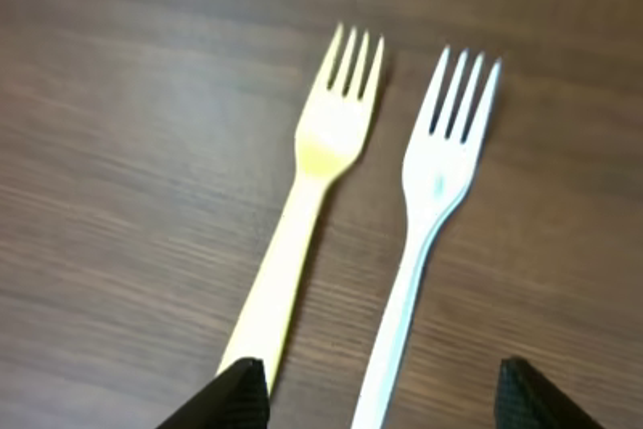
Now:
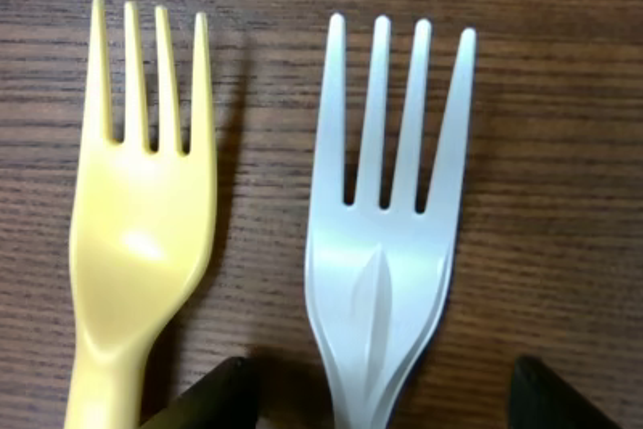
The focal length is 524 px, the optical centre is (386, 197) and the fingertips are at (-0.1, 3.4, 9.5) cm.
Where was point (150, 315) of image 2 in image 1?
[332, 171]
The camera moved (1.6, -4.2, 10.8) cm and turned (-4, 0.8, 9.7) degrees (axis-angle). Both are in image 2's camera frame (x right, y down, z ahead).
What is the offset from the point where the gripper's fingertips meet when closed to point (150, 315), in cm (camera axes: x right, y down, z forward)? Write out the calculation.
Same point in image 1: (332, 171)
Lens distortion: small
With the camera's turn undone = (332, 171) rotated by (4, -0.8, -9.7) degrees = (318, 144)
Disparity in y = 144 - 315 = -171 px
Pixels from centre = 144 - 197 = -53 px
Depth = (focal length * move down - pixels from centre * move ahead) / disparity = (524 * (-4.2) - (-53) * 10.8) / (-171) = (-2200.8 - (-572.4)) / (-171) = -1628.4 / (-171) = 9.5 cm
Right of the camera = (x - centre x) * depth / focal length = (150 - 386) * 9.5 / 524 = -4.3 cm
Down from the camera = (y - centre y) * depth / focal length = (315 - 197) * 9.5 / 524 = 2.1 cm
Offset = (right, down, depth) - fingertips = (-4.3, 2.1, 9.5) - (-0.1, 3.4, 9.5) = (-4.2, -1.3, 0.0) cm
Is that point where the fingertips would close? maybe
